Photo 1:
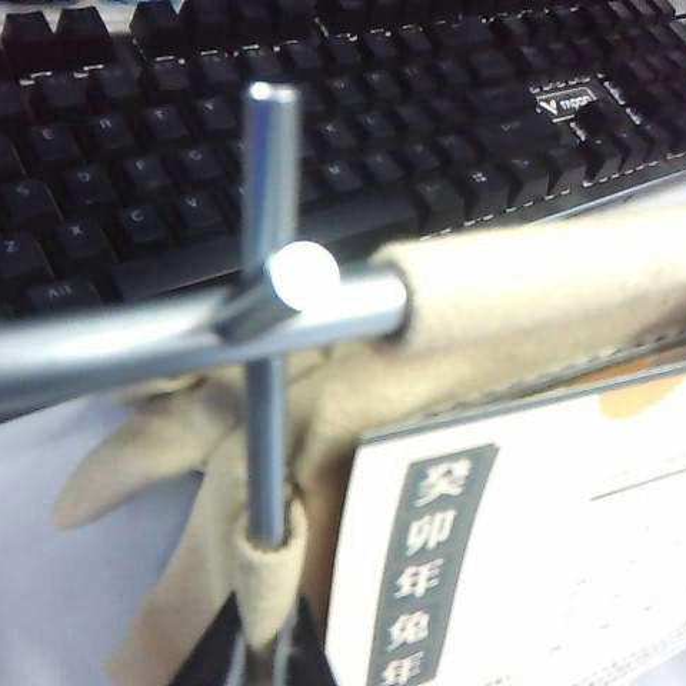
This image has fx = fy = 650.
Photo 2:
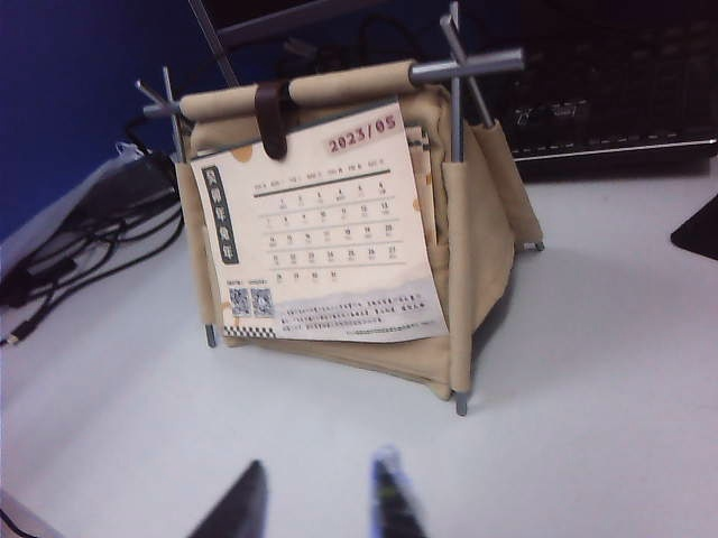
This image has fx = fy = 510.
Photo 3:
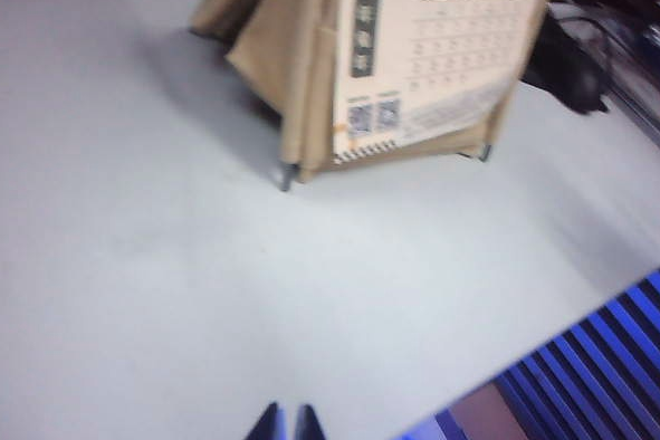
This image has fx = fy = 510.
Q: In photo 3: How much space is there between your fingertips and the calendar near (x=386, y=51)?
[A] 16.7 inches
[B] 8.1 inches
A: B
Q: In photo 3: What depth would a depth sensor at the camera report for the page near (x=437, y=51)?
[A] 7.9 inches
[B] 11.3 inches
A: B
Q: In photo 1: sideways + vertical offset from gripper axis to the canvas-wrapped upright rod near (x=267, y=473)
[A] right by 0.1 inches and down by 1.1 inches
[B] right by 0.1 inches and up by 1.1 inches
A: B
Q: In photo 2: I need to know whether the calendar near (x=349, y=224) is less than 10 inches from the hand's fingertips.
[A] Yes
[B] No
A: A
